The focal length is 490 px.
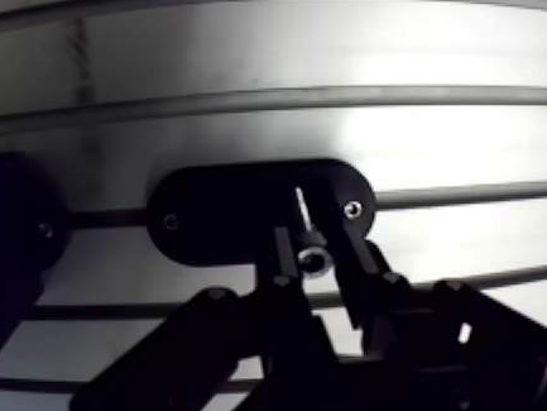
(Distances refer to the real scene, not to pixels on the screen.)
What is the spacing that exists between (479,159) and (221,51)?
136 mm

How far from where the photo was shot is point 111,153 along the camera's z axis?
0.696ft

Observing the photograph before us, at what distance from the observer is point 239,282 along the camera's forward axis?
235mm

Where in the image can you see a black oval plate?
(228, 216)

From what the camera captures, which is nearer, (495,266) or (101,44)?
(101,44)

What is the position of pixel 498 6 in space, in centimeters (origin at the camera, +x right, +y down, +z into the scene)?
(11.3, -9.7, 20.8)

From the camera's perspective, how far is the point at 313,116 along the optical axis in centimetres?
21.5

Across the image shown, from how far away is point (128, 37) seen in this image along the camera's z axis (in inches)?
7.79

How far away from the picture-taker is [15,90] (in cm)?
19.9

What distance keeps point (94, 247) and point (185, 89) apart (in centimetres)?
8.8

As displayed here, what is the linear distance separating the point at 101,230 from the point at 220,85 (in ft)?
0.292

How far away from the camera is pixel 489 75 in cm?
21.6

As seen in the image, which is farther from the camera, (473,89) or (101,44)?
(473,89)

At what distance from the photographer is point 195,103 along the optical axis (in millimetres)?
215

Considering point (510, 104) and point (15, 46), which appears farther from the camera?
point (510, 104)

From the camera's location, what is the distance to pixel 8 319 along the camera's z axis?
0.181 metres

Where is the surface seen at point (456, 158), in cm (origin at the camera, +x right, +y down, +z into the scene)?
(9.0, -2.3, 22.6)

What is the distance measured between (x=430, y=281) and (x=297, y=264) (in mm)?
119
